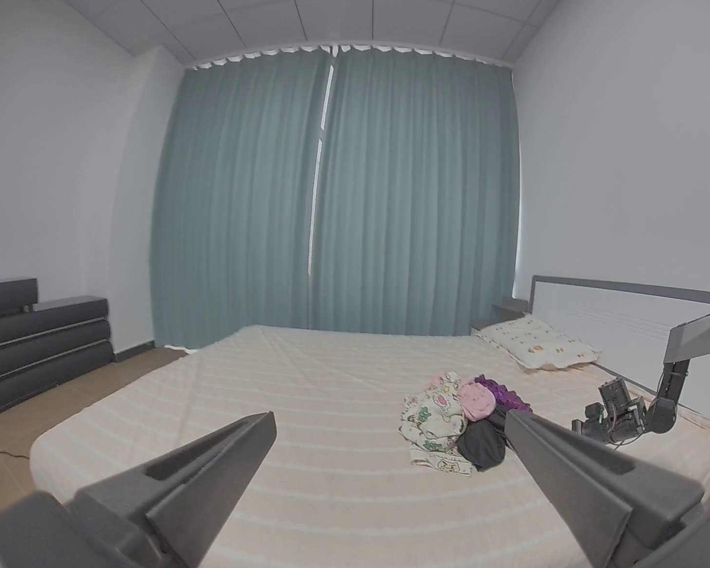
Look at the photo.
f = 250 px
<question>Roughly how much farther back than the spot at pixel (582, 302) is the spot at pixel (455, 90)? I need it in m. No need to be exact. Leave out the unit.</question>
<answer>0.7</answer>
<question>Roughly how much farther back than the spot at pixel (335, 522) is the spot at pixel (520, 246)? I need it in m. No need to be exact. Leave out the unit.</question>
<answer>1.4</answer>
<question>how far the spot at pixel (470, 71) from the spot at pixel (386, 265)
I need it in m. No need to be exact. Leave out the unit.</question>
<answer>2.0</answer>
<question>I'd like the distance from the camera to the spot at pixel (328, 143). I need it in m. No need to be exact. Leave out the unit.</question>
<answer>1.9</answer>
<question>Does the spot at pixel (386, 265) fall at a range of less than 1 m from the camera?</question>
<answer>No</answer>
